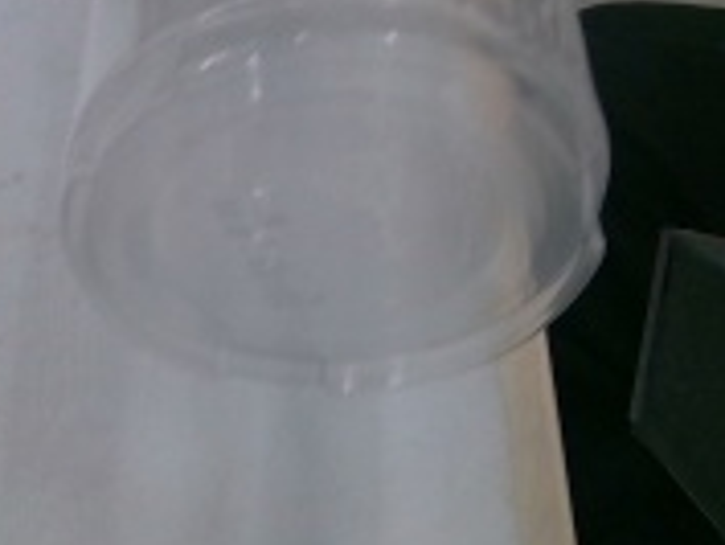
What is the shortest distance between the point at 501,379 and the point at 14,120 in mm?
143

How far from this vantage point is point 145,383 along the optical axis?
0.210 meters

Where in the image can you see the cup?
[333,194]

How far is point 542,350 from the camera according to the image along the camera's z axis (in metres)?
0.229

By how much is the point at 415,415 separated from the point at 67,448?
0.272 ft

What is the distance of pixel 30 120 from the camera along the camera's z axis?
0.750 ft

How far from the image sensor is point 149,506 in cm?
20.1

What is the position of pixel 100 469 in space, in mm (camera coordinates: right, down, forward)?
(-61, 46, 202)

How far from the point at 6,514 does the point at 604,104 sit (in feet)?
0.902

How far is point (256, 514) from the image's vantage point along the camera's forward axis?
0.204m

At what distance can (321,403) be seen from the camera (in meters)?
0.215

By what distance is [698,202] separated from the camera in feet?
1.173

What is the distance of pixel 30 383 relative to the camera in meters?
0.206

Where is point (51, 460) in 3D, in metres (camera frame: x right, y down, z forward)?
(-0.073, 0.044, 0.200)
